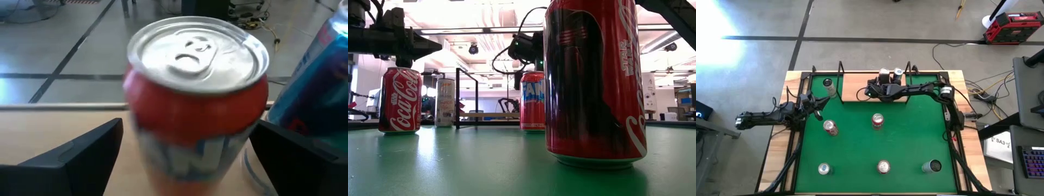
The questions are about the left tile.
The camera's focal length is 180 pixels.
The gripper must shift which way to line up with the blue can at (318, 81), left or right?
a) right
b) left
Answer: a
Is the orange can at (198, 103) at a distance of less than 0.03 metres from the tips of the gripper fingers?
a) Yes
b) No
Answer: b
